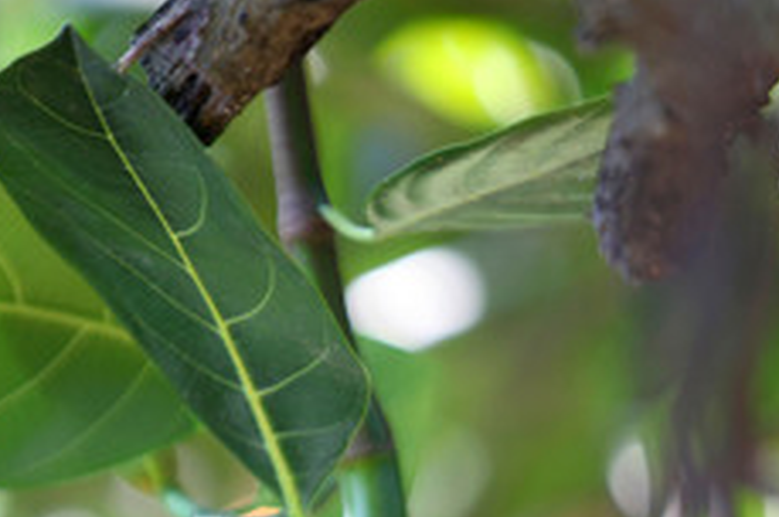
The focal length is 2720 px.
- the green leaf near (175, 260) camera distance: 622mm
